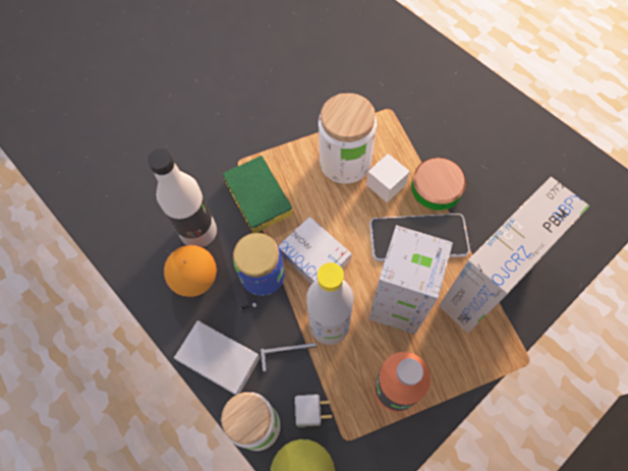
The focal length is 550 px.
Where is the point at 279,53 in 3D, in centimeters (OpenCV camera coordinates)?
(-6.7, -35.0, 104.5)

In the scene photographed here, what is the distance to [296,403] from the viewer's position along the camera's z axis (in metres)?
0.772

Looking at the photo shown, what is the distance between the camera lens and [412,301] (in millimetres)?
695

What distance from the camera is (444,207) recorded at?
88.9cm

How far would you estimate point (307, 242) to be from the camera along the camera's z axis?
0.857 metres

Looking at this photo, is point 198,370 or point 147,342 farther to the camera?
point 147,342

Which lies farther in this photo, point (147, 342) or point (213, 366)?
point (147, 342)

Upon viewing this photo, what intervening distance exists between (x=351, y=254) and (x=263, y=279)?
0.151 m

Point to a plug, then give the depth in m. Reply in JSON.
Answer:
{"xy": [309, 410], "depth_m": 0.768}

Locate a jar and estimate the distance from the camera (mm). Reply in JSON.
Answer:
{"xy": [259, 263], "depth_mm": 773}

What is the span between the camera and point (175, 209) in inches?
29.92

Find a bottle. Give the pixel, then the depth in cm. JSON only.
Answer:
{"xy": [181, 200], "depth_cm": 75.3}

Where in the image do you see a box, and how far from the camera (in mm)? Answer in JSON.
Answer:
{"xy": [409, 280], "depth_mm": 663}

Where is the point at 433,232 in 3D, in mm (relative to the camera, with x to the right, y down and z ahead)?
(190, -5, 882)

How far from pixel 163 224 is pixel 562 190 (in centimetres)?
60.3

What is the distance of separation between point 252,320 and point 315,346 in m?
0.103

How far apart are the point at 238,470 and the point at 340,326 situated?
0.893 m

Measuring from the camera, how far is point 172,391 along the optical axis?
1.524m

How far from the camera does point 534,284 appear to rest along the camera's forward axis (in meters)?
0.855

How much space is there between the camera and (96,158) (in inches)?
37.88
